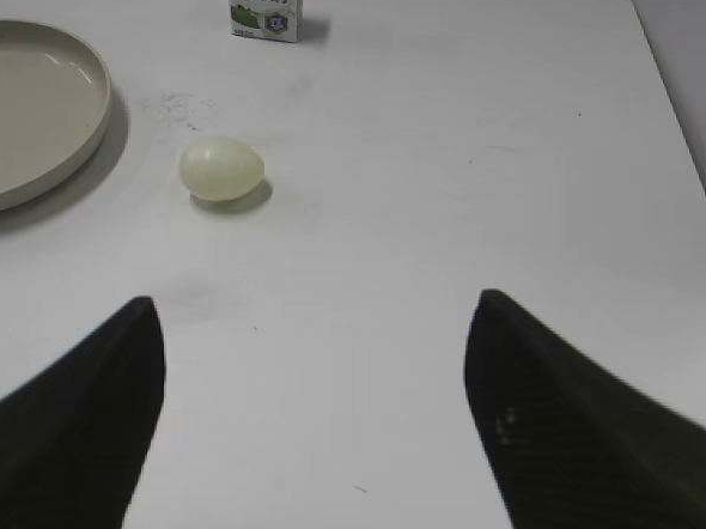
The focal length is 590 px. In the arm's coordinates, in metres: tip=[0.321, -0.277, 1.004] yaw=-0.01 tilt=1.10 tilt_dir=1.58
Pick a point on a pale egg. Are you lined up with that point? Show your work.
Pale egg: pixel (223, 168)
Where the gripper would land if lowered straight down: below the picture
Error right in the picture ~ -0.062 m
Error up in the picture ~ 0.204 m
Picture right, in the arm's axes = (cos(yaw), sin(yaw)) = (cos(-0.01), sin(-0.01)) = (1.000, -0.010)
Picture up, in the arm's axes = (-sin(yaw), cos(yaw)) = (0.010, 1.000)
Move = error right * picture right + error up * picture up = -0.062 * (1.000, -0.010) + 0.204 * (0.010, 1.000) = (-0.060, 0.205) m
Target = tip + move = (0.321, -0.277) + (-0.060, 0.205) = (0.261, -0.072) m
Distance to move = sqrt((-0.060)**2 + 0.205**2) = 0.214 m
Lined up (within 0.02 m)? 0.214 >= 0.02, so no
